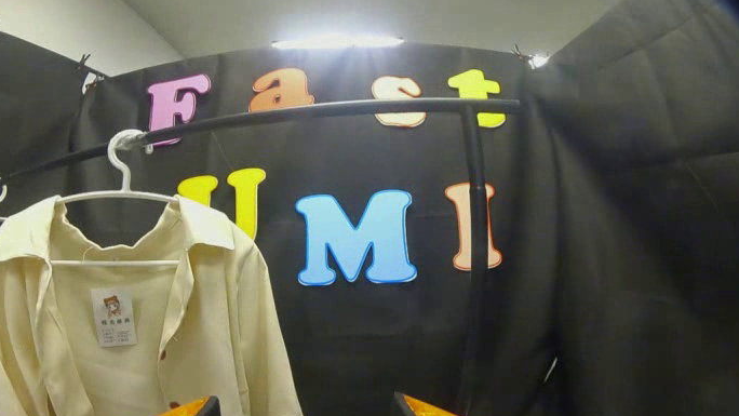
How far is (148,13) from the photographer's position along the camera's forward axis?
175.7 centimetres

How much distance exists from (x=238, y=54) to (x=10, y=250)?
1184 mm

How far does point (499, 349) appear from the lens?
99.0 centimetres

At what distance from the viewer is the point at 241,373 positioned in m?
0.396

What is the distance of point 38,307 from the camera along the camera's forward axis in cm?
19.6

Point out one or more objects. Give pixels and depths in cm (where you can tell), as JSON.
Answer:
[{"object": "cream button shirt", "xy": [131, 350], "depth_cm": 32.5}, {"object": "black rail", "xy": [307, 109]}, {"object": "white hanger", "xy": [123, 190]}]

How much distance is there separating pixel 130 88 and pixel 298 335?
1.257 metres

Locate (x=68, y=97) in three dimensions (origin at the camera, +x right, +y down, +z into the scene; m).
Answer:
(-1.181, -0.593, 0.959)

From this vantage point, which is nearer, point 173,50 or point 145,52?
point 145,52

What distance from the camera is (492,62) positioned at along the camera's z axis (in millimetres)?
1237

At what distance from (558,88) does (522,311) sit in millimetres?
910

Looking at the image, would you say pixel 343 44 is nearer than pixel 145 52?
Yes

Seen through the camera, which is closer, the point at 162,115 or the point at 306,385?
the point at 306,385

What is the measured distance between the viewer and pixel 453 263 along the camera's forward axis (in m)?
1.023

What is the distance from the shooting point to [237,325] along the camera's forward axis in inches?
16.16

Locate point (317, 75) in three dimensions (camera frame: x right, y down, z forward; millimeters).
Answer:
(-163, -539, 1140)

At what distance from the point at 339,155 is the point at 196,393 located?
0.862 metres

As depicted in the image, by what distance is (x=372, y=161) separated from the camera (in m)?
1.070
